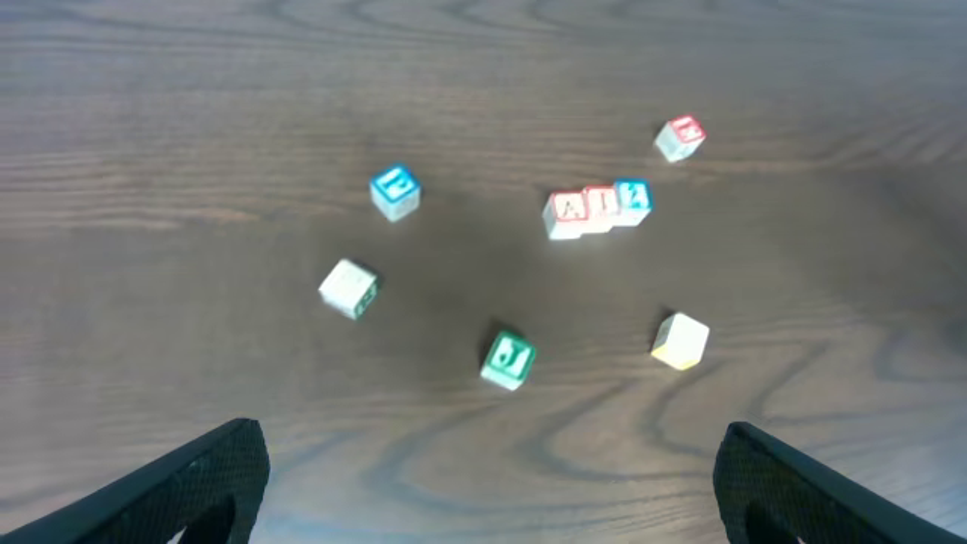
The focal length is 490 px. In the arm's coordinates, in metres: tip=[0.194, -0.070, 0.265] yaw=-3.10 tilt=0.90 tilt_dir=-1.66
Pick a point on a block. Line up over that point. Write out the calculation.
Block: at (676, 349)
Going straight down, the gripper lands at: (421, 486)
Gap right in the picture ~ 0.192 m
Gap up in the picture ~ 0.100 m
Picture right, in the arm's axes = (cos(yaw), sin(yaw)) = (cos(-3.10), sin(-3.10)) = (-0.999, -0.042)
Picture up, in the arm's axes = (-sin(yaw), cos(yaw)) = (0.042, -0.999)
Move = gap right * picture right + gap up * picture up = 0.192 * (-0.999, -0.042) + 0.100 * (0.042, -0.999) = (-0.188, -0.108) m
Target = tip + move = (0.194, -0.070) + (-0.188, -0.108) = (0.006, -0.178) m
Length of the move = sqrt((-0.188)**2 + (-0.108)**2) = 0.217 m
Lined up before moving (within 0.02 m)? 0.217 >= 0.02, so no
